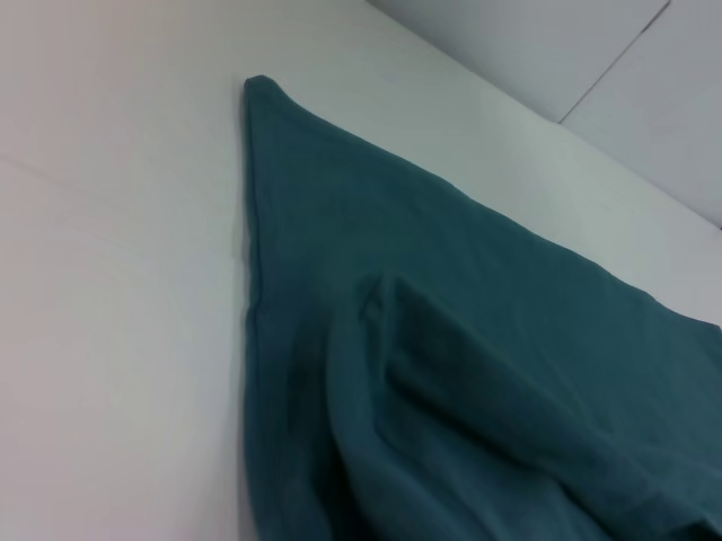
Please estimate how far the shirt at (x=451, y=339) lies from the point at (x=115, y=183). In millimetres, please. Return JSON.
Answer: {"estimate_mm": 181}
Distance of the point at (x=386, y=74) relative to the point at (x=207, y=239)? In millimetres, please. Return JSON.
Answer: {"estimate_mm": 394}
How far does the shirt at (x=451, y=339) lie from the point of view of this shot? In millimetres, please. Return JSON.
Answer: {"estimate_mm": 352}
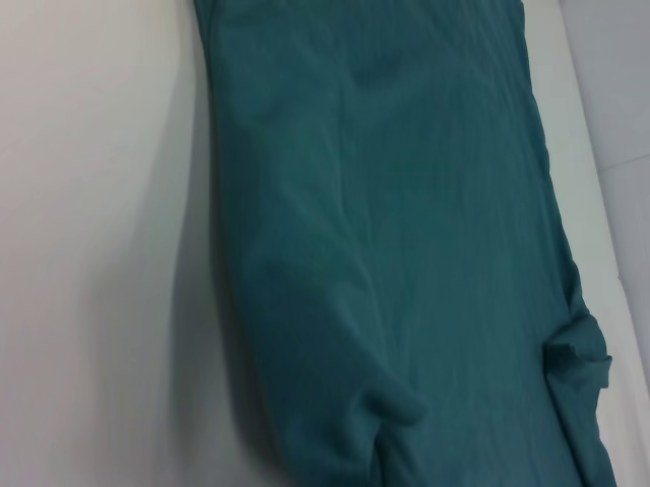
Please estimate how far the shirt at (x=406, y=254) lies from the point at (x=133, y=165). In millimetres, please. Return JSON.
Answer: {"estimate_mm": 178}
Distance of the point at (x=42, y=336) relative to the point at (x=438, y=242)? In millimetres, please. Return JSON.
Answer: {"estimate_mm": 263}
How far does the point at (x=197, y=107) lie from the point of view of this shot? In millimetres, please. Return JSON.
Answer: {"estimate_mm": 227}
